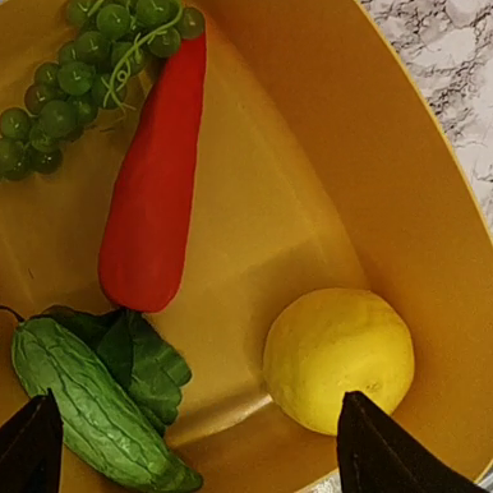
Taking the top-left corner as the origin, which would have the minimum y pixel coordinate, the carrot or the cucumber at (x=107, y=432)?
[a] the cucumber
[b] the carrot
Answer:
b
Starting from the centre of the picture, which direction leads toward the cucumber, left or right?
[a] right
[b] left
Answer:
b
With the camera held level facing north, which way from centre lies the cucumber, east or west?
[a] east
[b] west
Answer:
b
